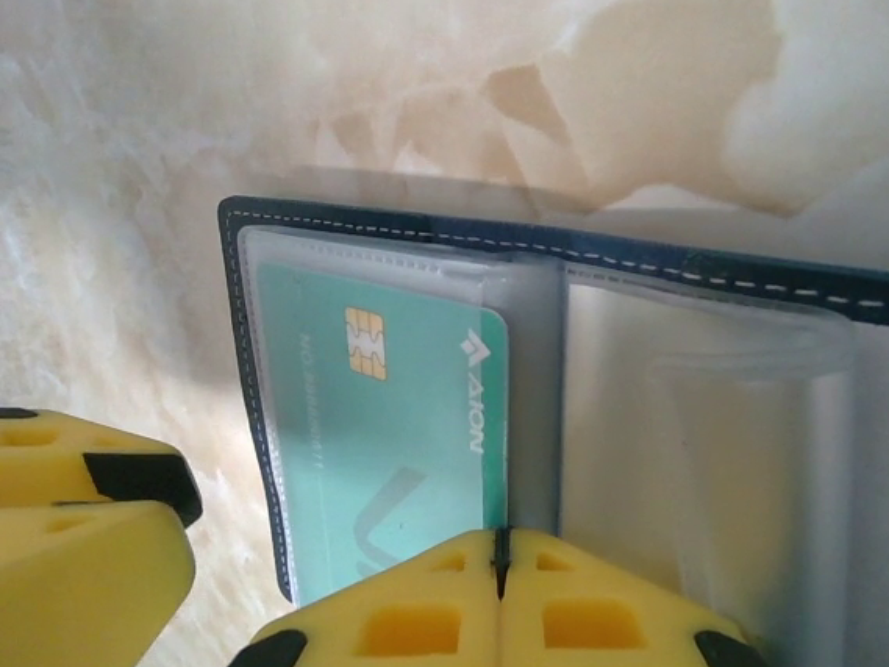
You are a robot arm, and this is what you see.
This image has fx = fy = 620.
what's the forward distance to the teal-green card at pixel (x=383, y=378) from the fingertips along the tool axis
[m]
0.017 metres
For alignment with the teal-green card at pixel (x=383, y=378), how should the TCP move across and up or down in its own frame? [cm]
left 1.9 centimetres and up 2.3 centimetres
